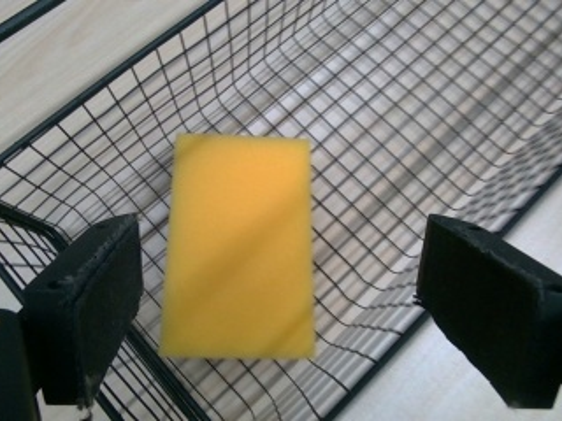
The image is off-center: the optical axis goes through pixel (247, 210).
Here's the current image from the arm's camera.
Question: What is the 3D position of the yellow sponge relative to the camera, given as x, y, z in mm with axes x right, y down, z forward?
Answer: (-4, 27, 172)

